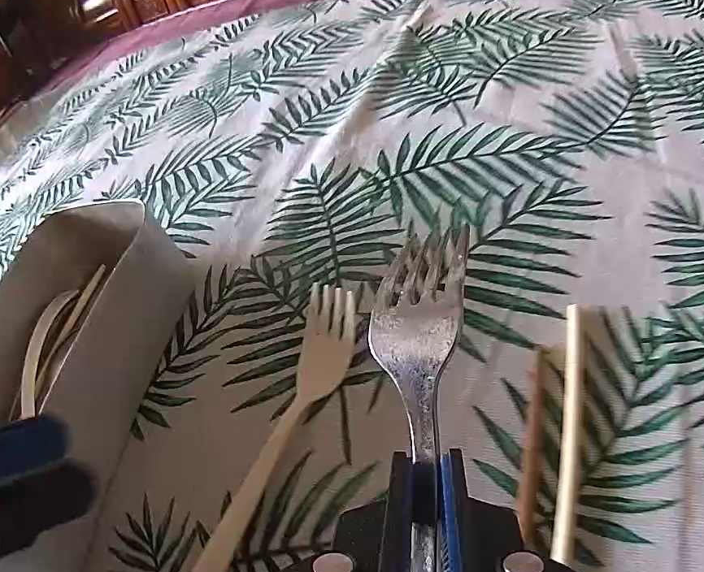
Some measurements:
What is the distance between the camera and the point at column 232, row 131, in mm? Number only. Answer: 377
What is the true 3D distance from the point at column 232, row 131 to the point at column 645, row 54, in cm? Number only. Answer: 32.3
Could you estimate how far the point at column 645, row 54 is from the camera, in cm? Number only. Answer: 30.5
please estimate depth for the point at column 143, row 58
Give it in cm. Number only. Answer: 63.6
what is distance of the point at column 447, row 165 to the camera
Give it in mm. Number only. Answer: 272
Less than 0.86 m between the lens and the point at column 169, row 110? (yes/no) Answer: yes
